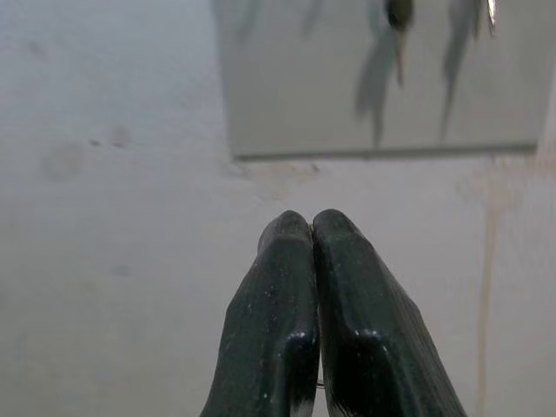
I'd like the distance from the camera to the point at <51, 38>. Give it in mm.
368 mm.
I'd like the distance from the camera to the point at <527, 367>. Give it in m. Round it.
0.38 m.
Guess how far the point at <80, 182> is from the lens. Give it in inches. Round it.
17 in.
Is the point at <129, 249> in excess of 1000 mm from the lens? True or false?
False.
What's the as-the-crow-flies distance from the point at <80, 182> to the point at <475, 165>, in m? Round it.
0.43 m.
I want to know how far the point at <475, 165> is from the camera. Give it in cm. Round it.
31 cm.
